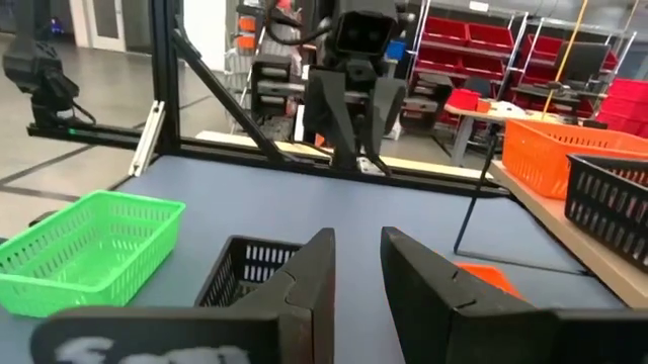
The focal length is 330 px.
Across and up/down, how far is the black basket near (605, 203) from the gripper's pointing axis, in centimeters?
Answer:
Right: 18 cm; down: 3 cm
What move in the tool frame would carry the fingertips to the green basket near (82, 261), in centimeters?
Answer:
Left: 26 cm; down: 14 cm; forward: 19 cm
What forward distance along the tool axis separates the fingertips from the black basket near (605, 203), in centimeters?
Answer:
11 cm
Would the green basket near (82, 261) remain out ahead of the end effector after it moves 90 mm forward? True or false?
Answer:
True
